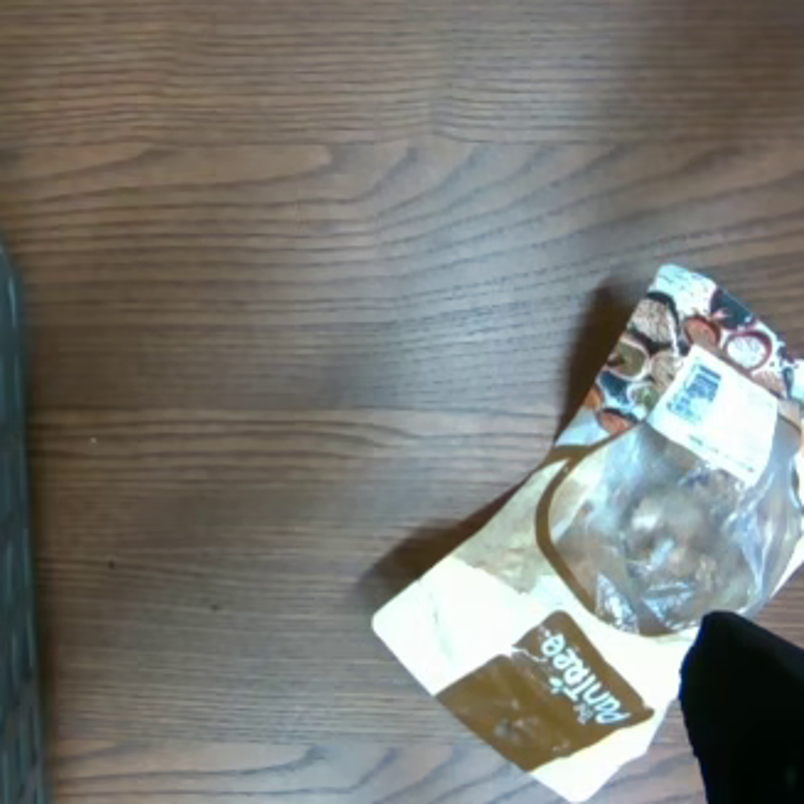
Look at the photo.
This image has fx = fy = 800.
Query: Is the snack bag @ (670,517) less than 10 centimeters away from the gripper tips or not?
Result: Nope.
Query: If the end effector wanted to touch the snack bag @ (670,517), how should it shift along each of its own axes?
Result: 16.0 centimeters to the right, 13.8 centimeters down, 20.8 centimeters forward.
